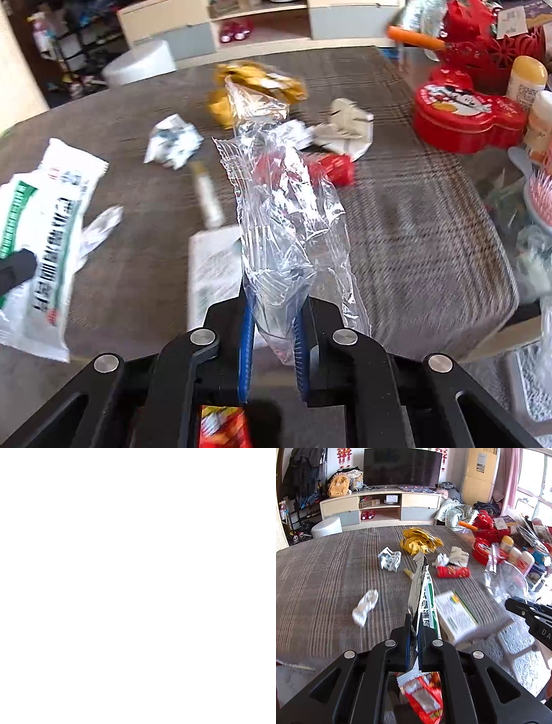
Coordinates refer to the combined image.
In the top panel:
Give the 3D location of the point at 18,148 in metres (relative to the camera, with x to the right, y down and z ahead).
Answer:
(-0.585, -0.159, 0.517)

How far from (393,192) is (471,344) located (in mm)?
161

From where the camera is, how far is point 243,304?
0.311ft

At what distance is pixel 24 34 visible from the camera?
1.44m

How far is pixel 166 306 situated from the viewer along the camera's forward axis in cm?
24.7

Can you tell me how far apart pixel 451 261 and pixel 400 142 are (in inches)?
6.36

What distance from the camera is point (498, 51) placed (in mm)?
289

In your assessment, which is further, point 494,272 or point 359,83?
point 359,83

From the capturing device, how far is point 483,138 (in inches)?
11.46

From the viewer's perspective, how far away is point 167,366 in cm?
6.5

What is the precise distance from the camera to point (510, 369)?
0.45 m

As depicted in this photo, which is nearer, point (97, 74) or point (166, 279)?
point (166, 279)

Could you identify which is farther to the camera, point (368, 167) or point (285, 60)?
point (285, 60)

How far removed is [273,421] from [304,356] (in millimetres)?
307

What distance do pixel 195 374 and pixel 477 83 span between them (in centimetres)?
46.9

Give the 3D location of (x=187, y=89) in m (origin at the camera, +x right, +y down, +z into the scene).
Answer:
(-0.156, -0.235, 0.500)

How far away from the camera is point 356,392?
0.06m

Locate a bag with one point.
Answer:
(286, 214)
